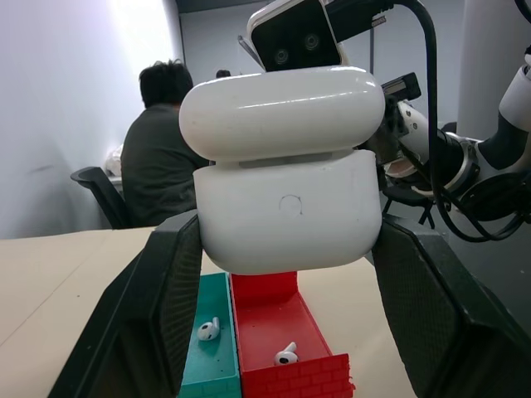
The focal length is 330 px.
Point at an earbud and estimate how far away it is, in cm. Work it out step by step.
Pixel: (209, 331)
Edge pixels: (198, 328), (219, 328)
Size in the image = 219 - 198 = 21 px
Actual size ~ 2.1 cm
Depth = focal length * actual size / size in the image = 330 * 2.1 / 21 = 33.0 cm
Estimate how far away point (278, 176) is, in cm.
8.6
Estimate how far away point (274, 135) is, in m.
0.08
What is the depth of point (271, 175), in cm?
8.6
